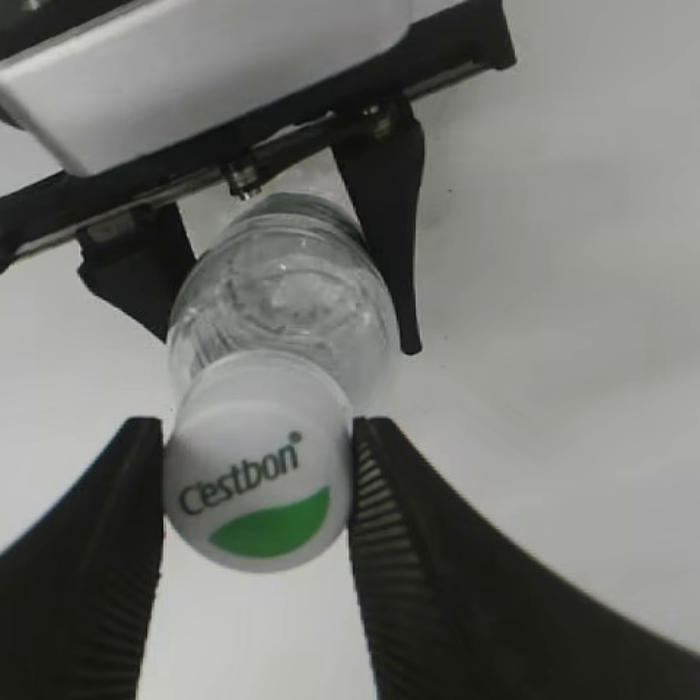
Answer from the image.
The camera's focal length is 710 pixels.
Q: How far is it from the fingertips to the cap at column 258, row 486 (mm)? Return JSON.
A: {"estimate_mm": 19}
